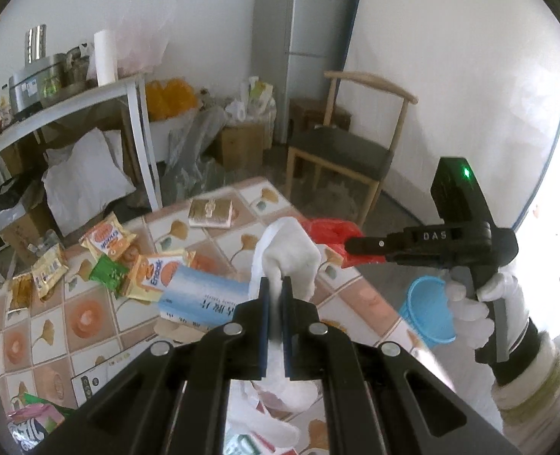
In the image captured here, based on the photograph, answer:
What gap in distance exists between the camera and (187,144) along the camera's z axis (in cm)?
119.1

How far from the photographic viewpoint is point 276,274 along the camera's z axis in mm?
116

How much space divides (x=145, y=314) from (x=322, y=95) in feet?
6.03

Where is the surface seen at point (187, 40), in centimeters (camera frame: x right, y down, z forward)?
(-73.9, -150.5, 131.5)

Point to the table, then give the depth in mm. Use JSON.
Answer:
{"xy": [84, 311], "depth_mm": 249}

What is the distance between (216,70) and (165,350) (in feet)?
7.00

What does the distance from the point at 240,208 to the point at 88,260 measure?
32.3cm

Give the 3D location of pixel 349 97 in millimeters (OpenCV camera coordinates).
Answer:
(504, -928, 1438)

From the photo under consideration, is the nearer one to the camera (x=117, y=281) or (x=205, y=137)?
(x=117, y=281)

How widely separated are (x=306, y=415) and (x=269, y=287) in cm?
20.6

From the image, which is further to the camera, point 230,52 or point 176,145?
point 230,52

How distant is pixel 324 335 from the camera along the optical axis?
0.07 meters

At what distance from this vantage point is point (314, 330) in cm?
7.7

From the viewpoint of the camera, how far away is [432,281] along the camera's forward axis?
68.1 centimetres

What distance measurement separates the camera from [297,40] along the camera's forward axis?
121.1 centimetres

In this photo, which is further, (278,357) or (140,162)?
(140,162)

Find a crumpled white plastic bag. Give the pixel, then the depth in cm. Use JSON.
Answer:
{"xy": [288, 251], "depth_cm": 12.7}

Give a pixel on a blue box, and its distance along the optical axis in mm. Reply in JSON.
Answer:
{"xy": [198, 304], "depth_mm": 245}

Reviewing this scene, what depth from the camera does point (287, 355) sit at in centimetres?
7.2

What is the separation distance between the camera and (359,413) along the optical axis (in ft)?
0.13
